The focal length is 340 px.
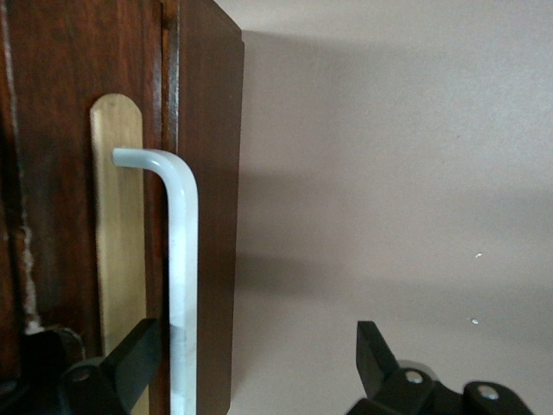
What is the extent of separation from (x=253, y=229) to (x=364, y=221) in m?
0.09

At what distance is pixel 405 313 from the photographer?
27.6 cm

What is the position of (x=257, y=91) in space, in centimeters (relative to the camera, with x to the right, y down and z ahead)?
(-1.7, -9.7, 27.1)

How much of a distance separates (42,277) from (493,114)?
0.28 m

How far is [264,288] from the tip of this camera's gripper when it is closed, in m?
0.14

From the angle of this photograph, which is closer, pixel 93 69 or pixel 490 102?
pixel 93 69

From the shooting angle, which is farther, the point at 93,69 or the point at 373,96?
the point at 373,96

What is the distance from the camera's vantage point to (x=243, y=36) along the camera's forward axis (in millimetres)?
266

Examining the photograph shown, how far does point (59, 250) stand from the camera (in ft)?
0.37

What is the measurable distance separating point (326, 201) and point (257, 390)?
0.20 metres

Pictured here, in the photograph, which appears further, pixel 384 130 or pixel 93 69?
pixel 384 130

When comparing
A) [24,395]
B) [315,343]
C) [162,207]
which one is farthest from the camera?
[315,343]

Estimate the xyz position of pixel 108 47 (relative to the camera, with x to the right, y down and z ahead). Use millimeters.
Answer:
(-64, -62, 125)

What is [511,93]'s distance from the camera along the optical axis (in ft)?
0.76

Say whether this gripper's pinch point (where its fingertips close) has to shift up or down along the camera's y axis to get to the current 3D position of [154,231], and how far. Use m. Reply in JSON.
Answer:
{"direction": "up", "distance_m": 0.052}

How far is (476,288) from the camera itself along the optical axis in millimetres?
260

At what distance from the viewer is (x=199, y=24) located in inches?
7.10

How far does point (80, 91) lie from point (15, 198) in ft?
0.14

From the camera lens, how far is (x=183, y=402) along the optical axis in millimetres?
148

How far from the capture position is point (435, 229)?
259 mm

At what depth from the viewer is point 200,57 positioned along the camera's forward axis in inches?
7.29

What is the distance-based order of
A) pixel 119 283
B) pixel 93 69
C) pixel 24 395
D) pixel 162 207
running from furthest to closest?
pixel 162 207 → pixel 119 283 → pixel 93 69 → pixel 24 395

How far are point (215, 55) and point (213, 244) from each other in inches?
4.93

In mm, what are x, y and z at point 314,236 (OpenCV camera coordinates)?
(29, 21, 282)

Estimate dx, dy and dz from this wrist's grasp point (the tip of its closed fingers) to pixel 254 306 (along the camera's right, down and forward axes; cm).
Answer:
(-1.2, 2.5, 14.3)

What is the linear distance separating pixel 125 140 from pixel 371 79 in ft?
0.62

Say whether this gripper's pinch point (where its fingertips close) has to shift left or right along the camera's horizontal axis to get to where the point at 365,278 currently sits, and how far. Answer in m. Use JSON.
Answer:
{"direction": "right", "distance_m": 0.083}
